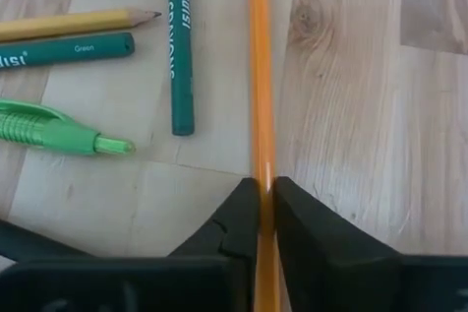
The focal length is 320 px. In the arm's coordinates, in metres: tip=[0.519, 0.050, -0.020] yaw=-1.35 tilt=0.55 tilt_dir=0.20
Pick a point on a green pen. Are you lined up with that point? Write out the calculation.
Green pen: at (23, 123)
Where the gripper would land: (263, 190)
Offset right in the picture ≈ -0.082 m
Offset up in the picture ≈ 0.022 m
Picture right, in the arm's axes = (cos(yaw), sin(yaw)) = (cos(-1.35), sin(-1.35)) = (0.219, -0.976)
Picture up, in the arm's axes = (-sin(yaw), cos(yaw)) = (0.976, 0.219)
Move = offset right * picture right + offset up * picture up = -0.082 * (0.219, -0.976) + 0.022 * (0.976, 0.219) = (0.004, 0.085) m
Goal = tip + move = (0.519, 0.050) + (0.004, 0.085) = (0.523, 0.135) m
Distance to move = sqrt(0.004^2 + 0.085^2) = 0.085 m
Lined up (within 0.02 m)? 0.085 >= 0.02, so no
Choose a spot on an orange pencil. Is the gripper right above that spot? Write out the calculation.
Orange pencil: at (267, 268)
Where the gripper would land: (263, 190)
Offset right in the picture ≈ 0.000 m
Offset up in the picture ≈ -0.026 m
Picture right, in the arm's axes = (cos(yaw), sin(yaw)) = (cos(-1.35), sin(-1.35)) = (0.219, -0.976)
Picture up, in the arm's axes = (-sin(yaw), cos(yaw)) = (0.976, 0.219)
Move = offset right * picture right + offset up * picture up = 0.000 * (0.219, -0.976) + (-0.026) * (0.976, 0.219) = (-0.025, -0.006) m
Goal = tip + move = (0.519, 0.050) + (-0.025, -0.006) = (0.494, 0.044) m
Distance to move = sqrt((-0.025)^2 + (-0.006)^2) = 0.026 m
Lined up (within 0.02 m)? 0.026 >= 0.02, so no
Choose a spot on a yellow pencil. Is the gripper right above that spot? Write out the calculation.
Yellow pencil: at (56, 26)
Where the gripper would land: (263, 190)
Offset right in the picture ≈ -0.077 m
Offset up in the picture ≈ 0.060 m
Picture right, in the arm's axes = (cos(yaw), sin(yaw)) = (cos(-1.35), sin(-1.35)) = (0.219, -0.976)
Picture up, in the arm's axes = (-sin(yaw), cos(yaw)) = (0.976, 0.219)
Move = offset right * picture right + offset up * picture up = -0.077 * (0.219, -0.976) + 0.060 * (0.976, 0.219) = (0.042, 0.088) m
Goal = tip + move = (0.519, 0.050) + (0.042, 0.088) = (0.561, 0.138) m
Distance to move = sqrt(0.042^2 + 0.088^2) = 0.098 m
Lined up (within 0.02 m)? 0.098 >= 0.02, so no
